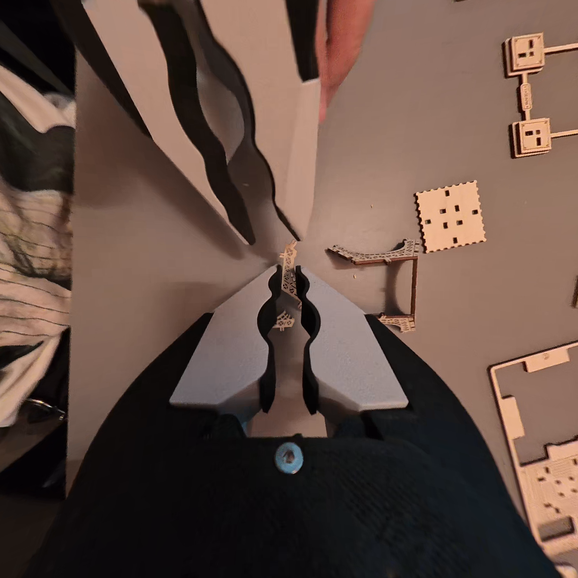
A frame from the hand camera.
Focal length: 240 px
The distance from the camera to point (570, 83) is eighteen centimetres.
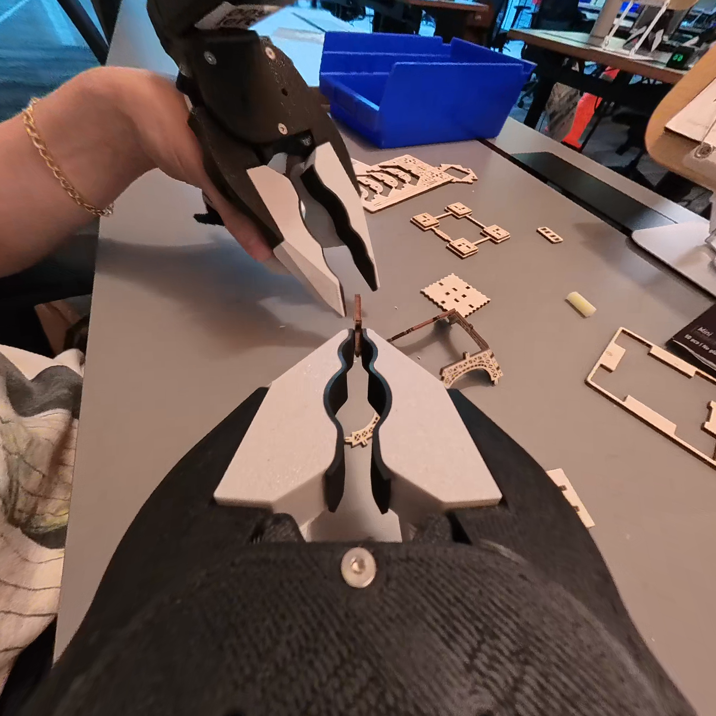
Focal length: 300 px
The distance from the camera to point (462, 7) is two hundred thirty-three centimetres.
